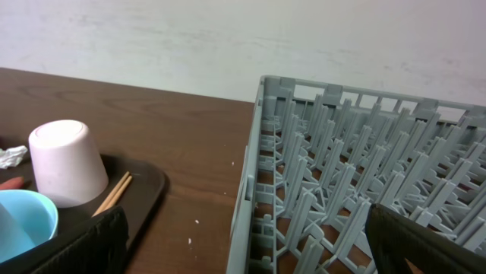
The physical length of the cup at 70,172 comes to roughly 100mm.
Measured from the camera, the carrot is 289mm away.
